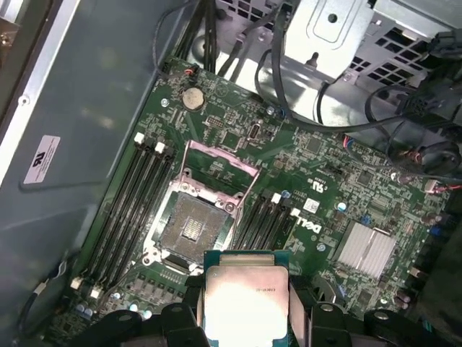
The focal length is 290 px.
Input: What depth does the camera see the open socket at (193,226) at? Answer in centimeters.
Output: 27.4cm
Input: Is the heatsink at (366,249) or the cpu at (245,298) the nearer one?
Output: The cpu
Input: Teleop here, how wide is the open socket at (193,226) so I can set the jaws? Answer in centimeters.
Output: 7.6cm
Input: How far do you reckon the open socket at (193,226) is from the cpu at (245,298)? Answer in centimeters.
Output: 14.0cm
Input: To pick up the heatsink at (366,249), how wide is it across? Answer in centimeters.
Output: 4.7cm
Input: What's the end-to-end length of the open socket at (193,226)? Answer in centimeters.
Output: 12.5cm
